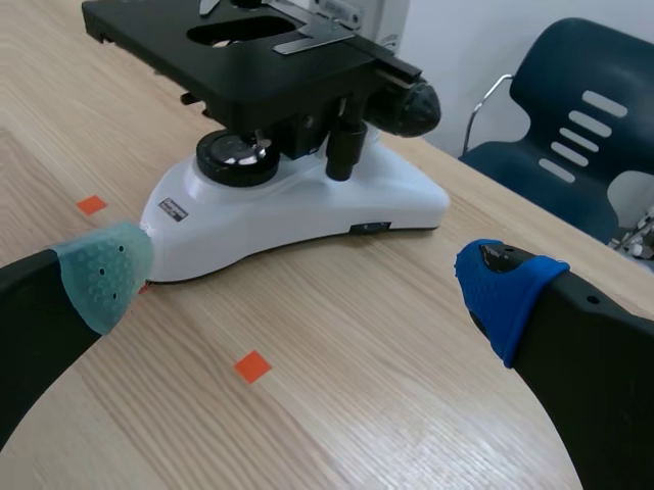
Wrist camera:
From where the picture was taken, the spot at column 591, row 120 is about 103.3 cm away.
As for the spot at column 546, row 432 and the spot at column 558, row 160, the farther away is the spot at column 558, row 160.
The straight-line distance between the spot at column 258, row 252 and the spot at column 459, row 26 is 104.1 cm.
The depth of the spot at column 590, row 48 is 98.1 cm.
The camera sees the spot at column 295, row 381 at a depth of 28.5 cm.
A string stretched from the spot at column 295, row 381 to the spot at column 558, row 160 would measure 116.6 cm.
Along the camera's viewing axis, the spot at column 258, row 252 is 35.9 cm out.
